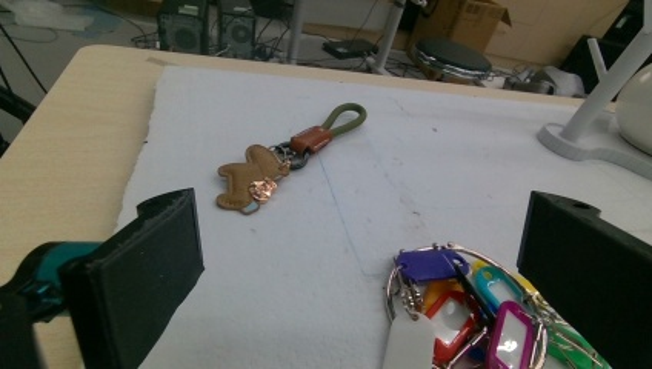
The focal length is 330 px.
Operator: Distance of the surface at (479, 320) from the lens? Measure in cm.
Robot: About 17.5 centimeters from the camera.
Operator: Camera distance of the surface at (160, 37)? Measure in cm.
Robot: It's about 129.6 centimeters away.
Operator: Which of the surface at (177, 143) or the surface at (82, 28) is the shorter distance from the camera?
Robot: The closer one is the surface at (177, 143).
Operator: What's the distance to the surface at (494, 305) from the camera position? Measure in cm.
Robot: Close to 19.4 centimeters.
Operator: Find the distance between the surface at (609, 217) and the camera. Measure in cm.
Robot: 30.5 centimeters.
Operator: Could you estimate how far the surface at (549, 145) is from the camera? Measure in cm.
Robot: I'd estimate 38.5 centimeters.
